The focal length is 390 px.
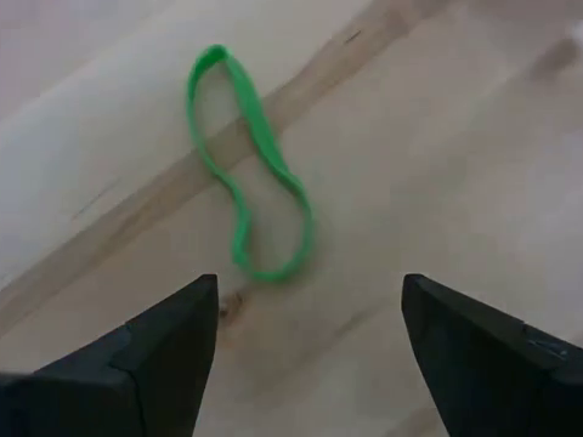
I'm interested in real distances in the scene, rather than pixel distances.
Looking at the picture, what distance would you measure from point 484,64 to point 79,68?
0.450ft

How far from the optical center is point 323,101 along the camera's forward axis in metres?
0.133

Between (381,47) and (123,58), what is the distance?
0.285 feet

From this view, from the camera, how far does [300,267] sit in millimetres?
128

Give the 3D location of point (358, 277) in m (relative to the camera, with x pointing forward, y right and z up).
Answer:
(0.130, 0.022, -0.019)

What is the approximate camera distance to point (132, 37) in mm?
128

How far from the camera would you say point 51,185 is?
12.2 centimetres

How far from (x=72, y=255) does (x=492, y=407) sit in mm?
119

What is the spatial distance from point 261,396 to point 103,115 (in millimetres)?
104

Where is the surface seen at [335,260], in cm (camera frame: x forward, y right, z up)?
(13.0, 1.4, -1.4)

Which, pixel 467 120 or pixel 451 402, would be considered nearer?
pixel 451 402

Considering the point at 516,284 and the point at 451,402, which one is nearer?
the point at 451,402

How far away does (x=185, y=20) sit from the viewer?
13.0cm

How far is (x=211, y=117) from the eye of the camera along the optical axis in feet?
0.422

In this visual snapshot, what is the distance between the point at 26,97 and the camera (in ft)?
0.404

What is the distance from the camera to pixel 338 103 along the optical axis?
133 millimetres
